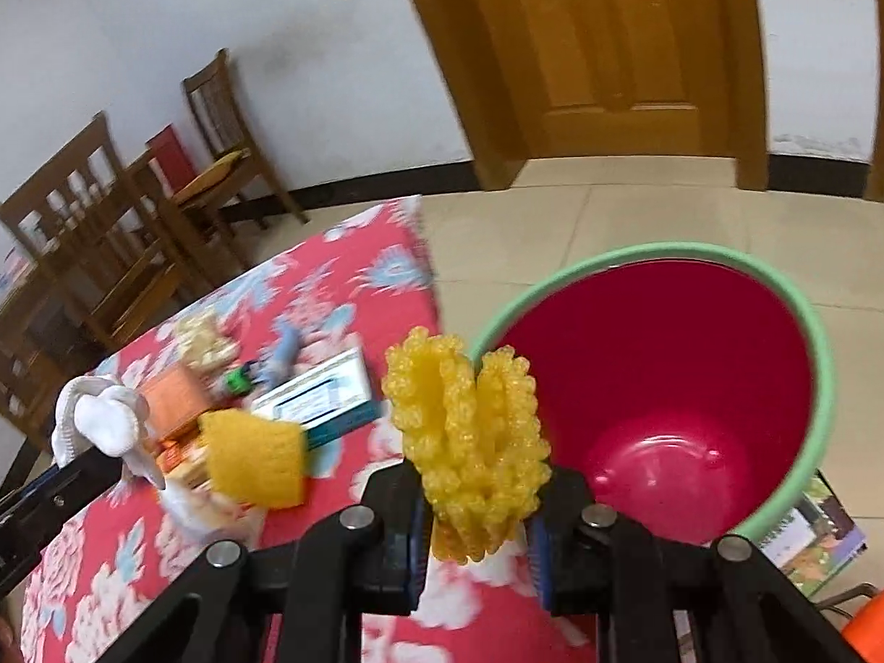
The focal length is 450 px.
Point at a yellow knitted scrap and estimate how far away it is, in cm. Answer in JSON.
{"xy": [478, 452], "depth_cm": 8.8}
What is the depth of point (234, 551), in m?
0.064
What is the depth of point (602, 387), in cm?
41.7
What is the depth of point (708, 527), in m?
0.360
